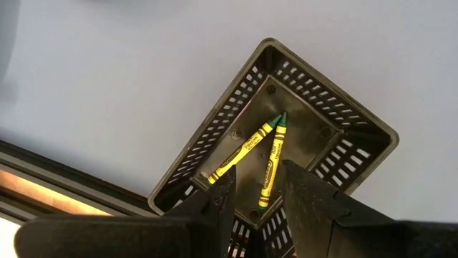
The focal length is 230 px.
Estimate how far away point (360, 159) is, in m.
0.171
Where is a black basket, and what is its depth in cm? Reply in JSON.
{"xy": [342, 140], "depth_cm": 20.4}
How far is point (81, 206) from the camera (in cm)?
25.9
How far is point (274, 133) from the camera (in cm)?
22.1
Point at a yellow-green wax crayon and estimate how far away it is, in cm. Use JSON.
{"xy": [236, 157], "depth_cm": 22.3}
